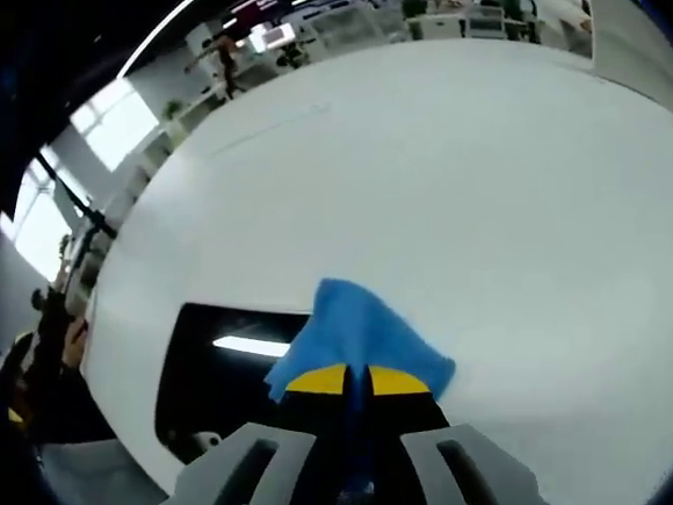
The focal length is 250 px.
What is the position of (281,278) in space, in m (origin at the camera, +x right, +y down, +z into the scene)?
(-0.046, 0.021, 0.202)

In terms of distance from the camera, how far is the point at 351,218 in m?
0.211

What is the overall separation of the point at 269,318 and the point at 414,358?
11.2 cm

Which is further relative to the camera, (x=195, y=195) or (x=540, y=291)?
(x=195, y=195)

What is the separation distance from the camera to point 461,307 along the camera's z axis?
0.137m

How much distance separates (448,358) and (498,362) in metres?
0.032

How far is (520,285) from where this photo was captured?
127mm

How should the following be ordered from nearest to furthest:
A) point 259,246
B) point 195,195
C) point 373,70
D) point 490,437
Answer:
point 490,437 < point 259,246 < point 195,195 < point 373,70

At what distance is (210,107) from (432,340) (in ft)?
15.092

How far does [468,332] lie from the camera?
127 millimetres

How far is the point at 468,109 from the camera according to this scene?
9.99 inches

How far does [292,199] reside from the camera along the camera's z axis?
0.846 ft

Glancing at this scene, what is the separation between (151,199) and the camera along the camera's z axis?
547 mm

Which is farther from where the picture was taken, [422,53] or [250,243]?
[422,53]

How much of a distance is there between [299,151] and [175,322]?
0.268 meters

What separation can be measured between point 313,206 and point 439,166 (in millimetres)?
129

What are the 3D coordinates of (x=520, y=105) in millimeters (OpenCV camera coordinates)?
(263, -217, 230)

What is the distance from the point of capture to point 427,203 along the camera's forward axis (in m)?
0.190

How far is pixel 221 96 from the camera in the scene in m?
3.309

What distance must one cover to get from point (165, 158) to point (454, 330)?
508.5 centimetres

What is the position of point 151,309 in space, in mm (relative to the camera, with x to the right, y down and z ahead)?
(-253, 75, 257)

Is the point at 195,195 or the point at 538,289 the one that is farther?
the point at 195,195

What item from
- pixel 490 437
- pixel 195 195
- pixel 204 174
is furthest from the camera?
pixel 204 174
